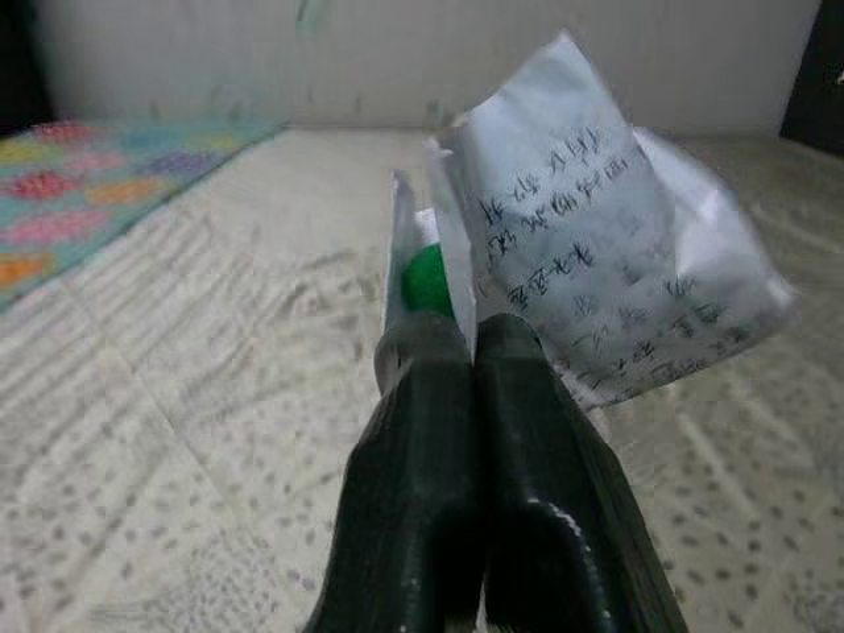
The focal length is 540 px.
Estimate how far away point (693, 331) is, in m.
0.109
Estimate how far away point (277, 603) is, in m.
0.259
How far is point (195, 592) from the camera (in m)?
0.264
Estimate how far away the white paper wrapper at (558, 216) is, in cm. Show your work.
Physical span ≈ 7.3 cm
Edges: (470, 112), (689, 372)
Span in the image = √((689 - 470)² + (372 - 112)²) = 340 px
Distance = focal length · physical span / span in the image = 540 · 7.3 / 340 = 11.6 cm
